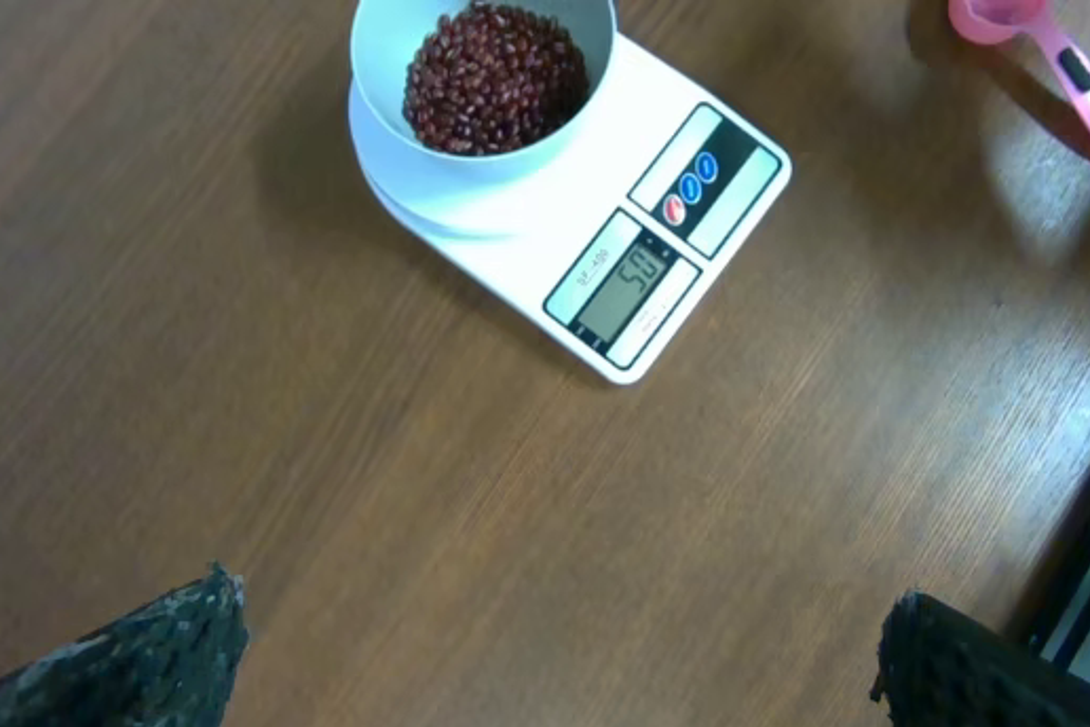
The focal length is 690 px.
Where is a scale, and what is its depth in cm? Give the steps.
Position in the image: (598, 239)
Edges: (467, 271), (636, 44)
Size in pixels = √((636 - 467)² + (271 - 44)²) = 283 px
True size ≈ 15.4 cm
Depth = focal length × true size / size in pixels = 690 × 15.4 / 283 = 37.5 cm
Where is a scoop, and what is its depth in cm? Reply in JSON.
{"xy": [1086, 87], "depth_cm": 35.4}
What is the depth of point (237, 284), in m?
0.386
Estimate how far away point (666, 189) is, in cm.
35.8
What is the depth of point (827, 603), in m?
0.342
